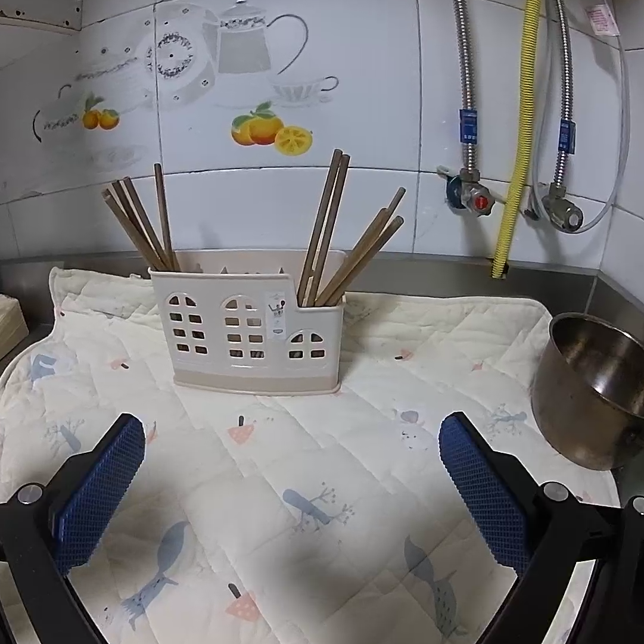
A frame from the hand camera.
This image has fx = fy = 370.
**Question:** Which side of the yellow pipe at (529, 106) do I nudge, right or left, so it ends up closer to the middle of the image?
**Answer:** Right.

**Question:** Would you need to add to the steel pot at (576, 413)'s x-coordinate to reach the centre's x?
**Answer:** No.

